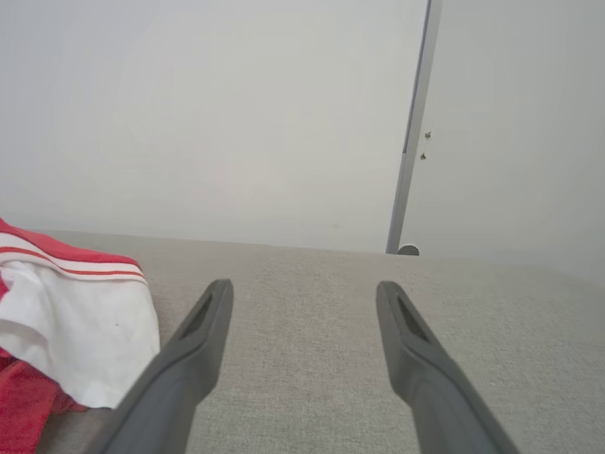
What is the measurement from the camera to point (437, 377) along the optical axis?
0.241ft

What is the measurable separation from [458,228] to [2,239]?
27.86 inches

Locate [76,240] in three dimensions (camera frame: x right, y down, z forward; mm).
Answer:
(-289, 18, 460)

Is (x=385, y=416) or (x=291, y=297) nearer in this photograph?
(x=385, y=416)

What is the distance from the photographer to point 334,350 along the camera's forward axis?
0.943ft

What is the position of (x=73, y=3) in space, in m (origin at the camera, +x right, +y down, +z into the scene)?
(-0.333, -0.325, 0.513)

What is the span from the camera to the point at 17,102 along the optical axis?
0.57 m

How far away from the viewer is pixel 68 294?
7.98 inches

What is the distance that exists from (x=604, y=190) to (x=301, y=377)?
715 mm

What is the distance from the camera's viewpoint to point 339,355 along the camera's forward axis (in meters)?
0.28

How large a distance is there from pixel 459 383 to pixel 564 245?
821mm

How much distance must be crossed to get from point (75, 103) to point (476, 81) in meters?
0.65

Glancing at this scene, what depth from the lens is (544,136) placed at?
626 mm

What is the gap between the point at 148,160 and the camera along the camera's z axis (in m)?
0.61

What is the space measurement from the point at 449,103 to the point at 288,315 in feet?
1.57

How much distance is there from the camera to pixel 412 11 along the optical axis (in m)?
0.51

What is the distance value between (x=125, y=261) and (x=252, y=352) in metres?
0.12

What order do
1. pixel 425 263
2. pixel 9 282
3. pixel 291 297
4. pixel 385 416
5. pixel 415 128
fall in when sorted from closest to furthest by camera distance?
pixel 9 282 → pixel 385 416 → pixel 291 297 → pixel 425 263 → pixel 415 128

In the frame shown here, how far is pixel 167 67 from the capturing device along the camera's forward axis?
54.8 centimetres

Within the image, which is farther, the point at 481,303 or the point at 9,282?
the point at 481,303

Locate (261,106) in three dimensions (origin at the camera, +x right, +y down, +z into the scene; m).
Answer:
(-0.065, -0.189, 0.570)

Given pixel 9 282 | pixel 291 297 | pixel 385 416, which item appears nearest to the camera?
pixel 9 282
